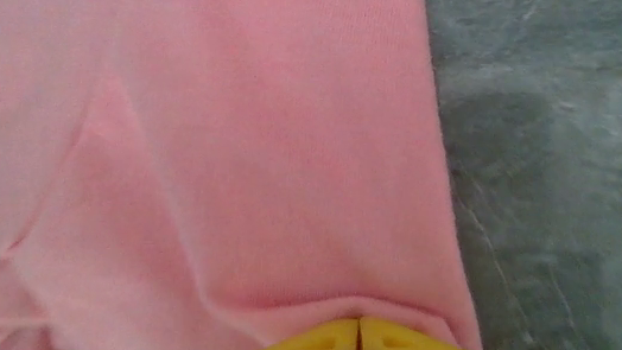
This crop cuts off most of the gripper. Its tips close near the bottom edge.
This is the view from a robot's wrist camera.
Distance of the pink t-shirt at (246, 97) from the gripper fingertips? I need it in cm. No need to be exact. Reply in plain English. The gap from the gripper tips to the pink t-shirt at (246, 97) is around 6 cm.
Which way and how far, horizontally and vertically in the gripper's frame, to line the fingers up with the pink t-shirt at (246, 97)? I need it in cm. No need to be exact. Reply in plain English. The sideways and vertical offset from the gripper's axis to the pink t-shirt at (246, 97) is 2 cm left and 4 cm up.
